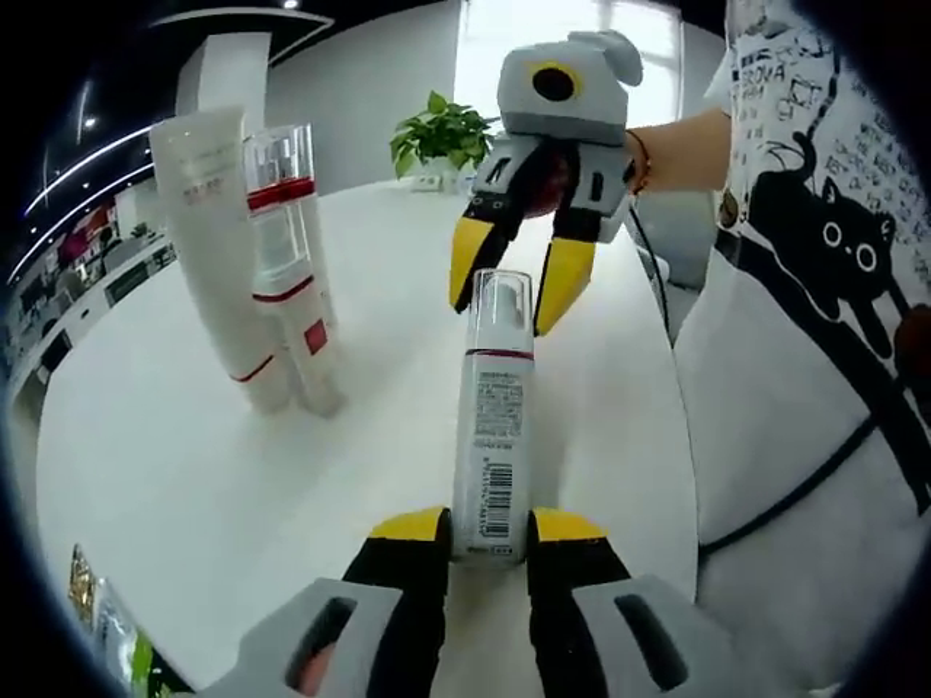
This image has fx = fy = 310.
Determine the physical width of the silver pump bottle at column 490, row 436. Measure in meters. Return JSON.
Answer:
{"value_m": 0.027}
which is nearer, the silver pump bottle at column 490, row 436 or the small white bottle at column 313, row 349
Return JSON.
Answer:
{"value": "silver pump bottle"}
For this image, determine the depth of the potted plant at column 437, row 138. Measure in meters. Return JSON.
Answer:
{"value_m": 0.822}
